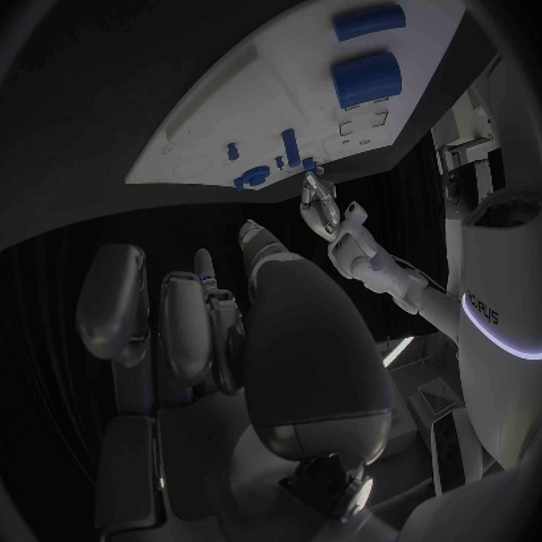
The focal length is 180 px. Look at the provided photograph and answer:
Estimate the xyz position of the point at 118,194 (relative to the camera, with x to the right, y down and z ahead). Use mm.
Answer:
(-246, -106, 212)

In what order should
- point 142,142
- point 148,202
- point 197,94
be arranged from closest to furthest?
point 197,94, point 142,142, point 148,202

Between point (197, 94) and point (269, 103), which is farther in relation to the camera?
point (269, 103)

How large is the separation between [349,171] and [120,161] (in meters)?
0.65

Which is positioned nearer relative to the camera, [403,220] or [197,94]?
[197,94]

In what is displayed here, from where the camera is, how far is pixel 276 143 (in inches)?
9.06

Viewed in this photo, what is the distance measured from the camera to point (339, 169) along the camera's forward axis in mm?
532

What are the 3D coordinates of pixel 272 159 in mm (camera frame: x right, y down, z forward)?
(7, -176, 325)

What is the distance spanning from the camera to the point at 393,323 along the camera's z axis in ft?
4.14

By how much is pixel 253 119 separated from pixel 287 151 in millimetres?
61

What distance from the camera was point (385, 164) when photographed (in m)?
0.54

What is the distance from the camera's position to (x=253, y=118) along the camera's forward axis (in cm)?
16.0

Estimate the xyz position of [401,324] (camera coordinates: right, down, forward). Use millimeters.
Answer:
(1086, 333, 1235)

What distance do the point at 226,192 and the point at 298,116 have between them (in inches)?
12.30

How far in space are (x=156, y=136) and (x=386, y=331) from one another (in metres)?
1.67

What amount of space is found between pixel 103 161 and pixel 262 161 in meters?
0.27

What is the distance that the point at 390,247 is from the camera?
1263 millimetres

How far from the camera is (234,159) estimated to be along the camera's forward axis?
0.20m

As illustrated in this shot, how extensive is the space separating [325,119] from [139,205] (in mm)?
361

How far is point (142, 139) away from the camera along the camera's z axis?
141mm

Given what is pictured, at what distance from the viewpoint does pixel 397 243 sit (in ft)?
4.05

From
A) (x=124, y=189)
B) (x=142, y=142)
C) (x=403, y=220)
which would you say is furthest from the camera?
(x=403, y=220)

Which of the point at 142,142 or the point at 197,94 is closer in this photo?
the point at 197,94
